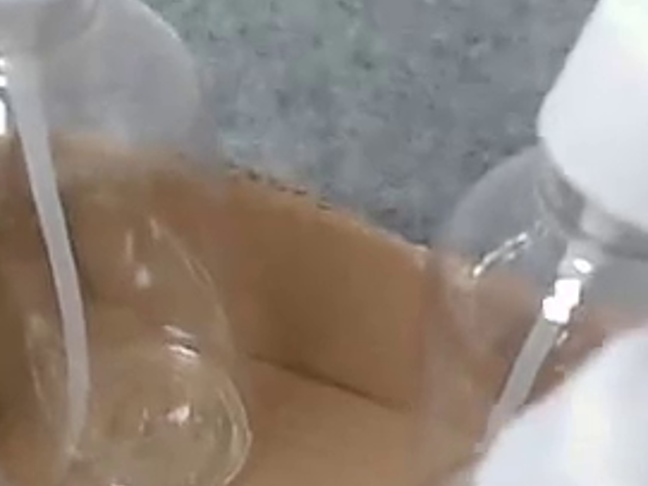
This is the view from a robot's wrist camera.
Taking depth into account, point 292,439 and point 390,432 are 24 mm apart.
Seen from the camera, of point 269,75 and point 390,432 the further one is point 269,75.
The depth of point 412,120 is 322 mm.
